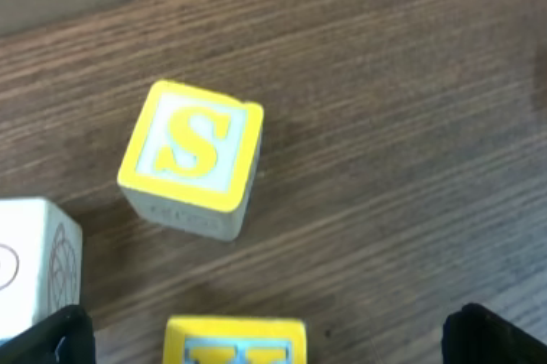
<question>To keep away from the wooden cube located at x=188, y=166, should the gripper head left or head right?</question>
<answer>Right</answer>
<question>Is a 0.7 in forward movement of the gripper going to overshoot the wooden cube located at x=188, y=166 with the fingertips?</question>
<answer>No</answer>
